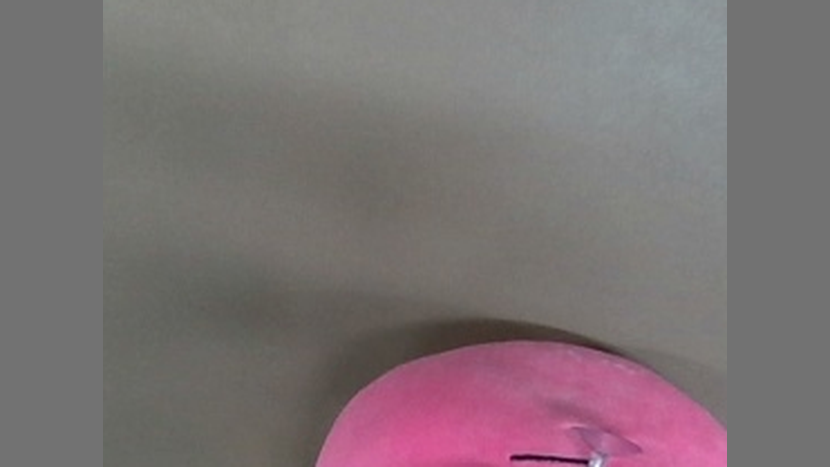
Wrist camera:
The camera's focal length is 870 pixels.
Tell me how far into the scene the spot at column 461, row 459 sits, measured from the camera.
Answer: Estimated at 12.0 inches.
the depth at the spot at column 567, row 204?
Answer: I'd estimate 15.5 inches.
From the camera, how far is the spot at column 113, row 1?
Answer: Somewhere near 15.9 inches.
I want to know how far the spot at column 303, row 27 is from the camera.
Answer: The spot at column 303, row 27 sits about 15.6 inches away.
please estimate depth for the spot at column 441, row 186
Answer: 15.8 inches from the camera.
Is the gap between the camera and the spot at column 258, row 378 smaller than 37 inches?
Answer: Yes
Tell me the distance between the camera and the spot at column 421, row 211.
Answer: It's about 15.9 inches away.
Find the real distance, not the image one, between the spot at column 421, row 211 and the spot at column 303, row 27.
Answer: Somewhere around 3.7 inches.
